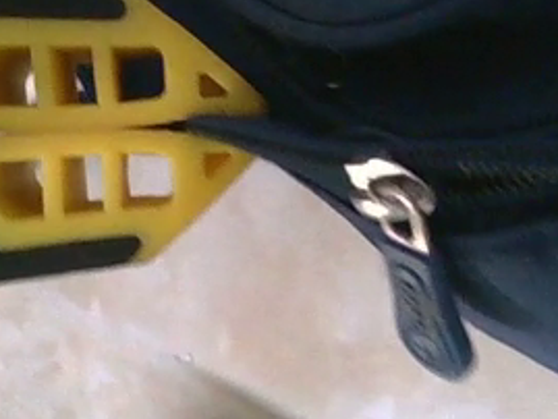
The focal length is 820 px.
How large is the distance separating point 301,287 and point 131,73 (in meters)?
0.09

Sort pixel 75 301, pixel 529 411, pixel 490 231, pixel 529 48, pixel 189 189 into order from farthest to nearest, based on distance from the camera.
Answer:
1. pixel 75 301
2. pixel 529 411
3. pixel 189 189
4. pixel 529 48
5. pixel 490 231

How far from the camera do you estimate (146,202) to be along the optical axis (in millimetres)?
154

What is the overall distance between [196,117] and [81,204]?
0.086ft

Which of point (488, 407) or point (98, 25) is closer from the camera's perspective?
point (98, 25)

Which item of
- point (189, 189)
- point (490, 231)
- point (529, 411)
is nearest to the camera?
point (490, 231)

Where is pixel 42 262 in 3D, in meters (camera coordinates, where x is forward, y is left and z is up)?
(0.145, 0.042, -0.009)

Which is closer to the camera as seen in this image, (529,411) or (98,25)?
(98,25)

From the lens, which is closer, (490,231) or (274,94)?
(490,231)

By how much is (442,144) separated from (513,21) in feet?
0.11

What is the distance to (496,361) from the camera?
0.19 meters

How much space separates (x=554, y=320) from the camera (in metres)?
0.12

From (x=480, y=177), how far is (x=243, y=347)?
14.3 centimetres

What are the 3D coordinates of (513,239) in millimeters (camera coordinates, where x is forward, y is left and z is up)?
(110, -32, -4)

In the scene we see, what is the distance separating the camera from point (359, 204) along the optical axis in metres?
0.12

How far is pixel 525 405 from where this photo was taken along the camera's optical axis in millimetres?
188

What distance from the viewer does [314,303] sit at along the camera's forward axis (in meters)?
0.22

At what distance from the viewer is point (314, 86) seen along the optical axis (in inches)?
6.31

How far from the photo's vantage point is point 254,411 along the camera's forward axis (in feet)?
0.78

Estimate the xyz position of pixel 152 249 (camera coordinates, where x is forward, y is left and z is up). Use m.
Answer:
(0.153, 0.024, -0.008)

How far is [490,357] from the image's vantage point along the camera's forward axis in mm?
193

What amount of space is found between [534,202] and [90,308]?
0.661 ft

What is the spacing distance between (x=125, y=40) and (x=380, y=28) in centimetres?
4.5
